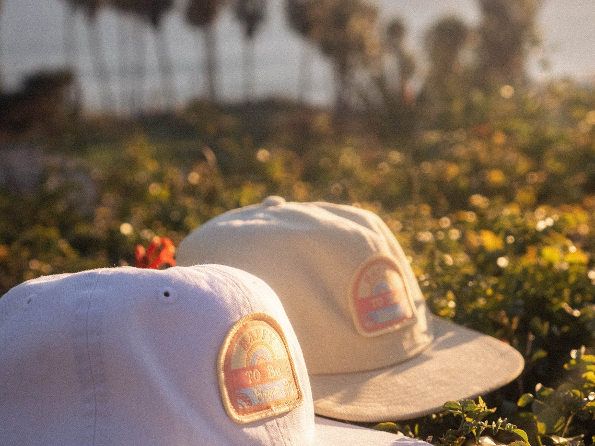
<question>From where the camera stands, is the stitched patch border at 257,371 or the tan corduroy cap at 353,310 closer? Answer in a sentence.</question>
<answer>That's the stitched patch border.</answer>
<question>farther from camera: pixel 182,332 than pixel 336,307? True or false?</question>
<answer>false</answer>
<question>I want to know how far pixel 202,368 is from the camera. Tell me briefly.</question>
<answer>20.0 inches from the camera.</answer>
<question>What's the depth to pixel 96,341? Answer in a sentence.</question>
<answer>Its depth is about 19.5 inches.</answer>
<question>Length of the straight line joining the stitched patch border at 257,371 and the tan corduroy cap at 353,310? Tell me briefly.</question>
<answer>approx 5.7 inches</answer>
